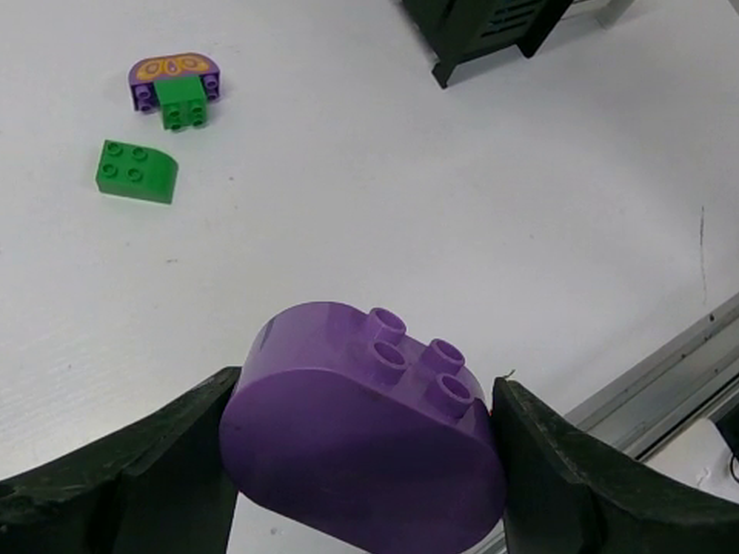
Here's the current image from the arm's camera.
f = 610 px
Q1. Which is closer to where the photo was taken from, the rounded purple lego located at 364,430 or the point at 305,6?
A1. The rounded purple lego located at 364,430 sits closer.

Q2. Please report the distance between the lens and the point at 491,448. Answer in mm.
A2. 119 mm, roughly.

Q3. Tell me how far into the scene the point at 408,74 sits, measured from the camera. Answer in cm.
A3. About 52.9 cm from the camera.

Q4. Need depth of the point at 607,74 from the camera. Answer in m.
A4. 0.589 m or so.

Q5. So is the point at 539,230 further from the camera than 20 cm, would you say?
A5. yes

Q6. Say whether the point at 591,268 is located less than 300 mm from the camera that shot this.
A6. no

